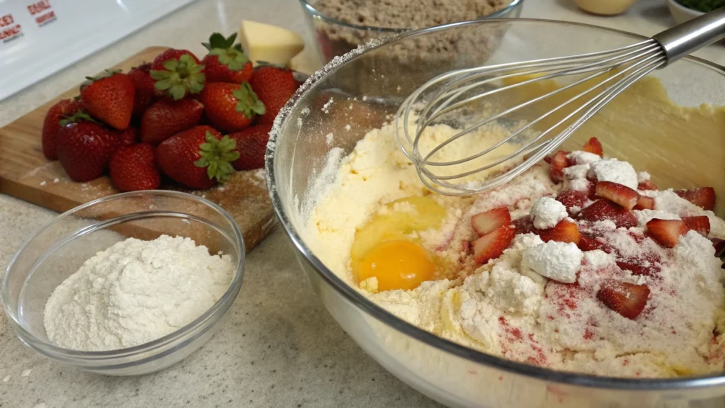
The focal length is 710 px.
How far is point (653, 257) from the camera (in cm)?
33.4
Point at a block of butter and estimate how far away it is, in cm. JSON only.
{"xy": [269, 42], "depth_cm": 54.2}
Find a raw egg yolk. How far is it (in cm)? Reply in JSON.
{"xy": [396, 265], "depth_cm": 37.6}
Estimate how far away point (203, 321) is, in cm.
34.0
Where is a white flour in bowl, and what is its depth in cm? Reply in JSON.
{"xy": [134, 293], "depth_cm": 34.8}
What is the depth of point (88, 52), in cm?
58.5
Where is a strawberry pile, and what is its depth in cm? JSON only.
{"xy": [170, 120], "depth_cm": 44.2}
